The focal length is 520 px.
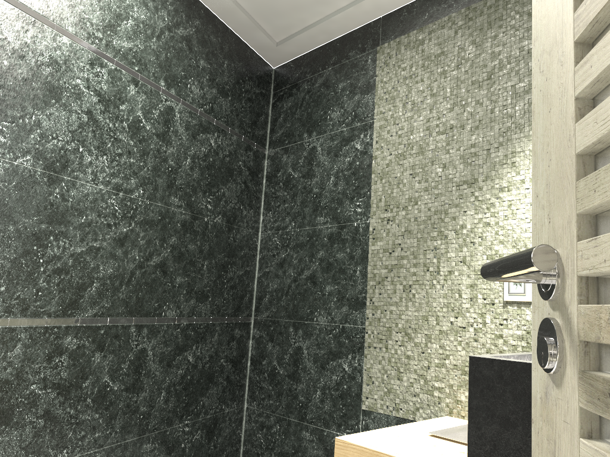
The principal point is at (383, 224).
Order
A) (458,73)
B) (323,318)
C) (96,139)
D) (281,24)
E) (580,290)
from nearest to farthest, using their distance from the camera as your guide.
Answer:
(580,290)
(96,139)
(458,73)
(323,318)
(281,24)

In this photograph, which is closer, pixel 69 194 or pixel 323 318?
pixel 69 194

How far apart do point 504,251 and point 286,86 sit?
80.9 inches

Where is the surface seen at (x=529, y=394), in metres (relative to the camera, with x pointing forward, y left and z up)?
(1.35, -0.38, -0.44)

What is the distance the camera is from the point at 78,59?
2.11 meters

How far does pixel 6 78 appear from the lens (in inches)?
71.9

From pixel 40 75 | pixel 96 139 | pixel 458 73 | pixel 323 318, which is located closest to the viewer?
pixel 40 75

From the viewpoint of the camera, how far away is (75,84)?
2.10 m

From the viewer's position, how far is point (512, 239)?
2.15 metres

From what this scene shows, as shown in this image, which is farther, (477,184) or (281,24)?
(281,24)

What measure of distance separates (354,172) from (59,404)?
1.72 meters

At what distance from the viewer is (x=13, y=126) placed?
185cm

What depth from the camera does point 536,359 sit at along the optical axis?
652 millimetres

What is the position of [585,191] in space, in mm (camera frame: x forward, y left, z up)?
(535, -208, 34)

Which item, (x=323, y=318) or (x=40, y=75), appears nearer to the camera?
(x=40, y=75)

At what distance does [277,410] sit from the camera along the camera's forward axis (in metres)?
3.06

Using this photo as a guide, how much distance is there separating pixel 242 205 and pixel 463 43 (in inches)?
65.6

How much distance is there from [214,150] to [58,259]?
1.15 metres

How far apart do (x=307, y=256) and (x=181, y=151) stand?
902 mm

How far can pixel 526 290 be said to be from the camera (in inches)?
81.1

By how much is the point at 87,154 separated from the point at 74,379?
92 cm

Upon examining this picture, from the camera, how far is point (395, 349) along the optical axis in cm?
250

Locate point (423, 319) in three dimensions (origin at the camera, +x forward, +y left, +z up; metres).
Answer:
(2.41, -0.19, -0.44)
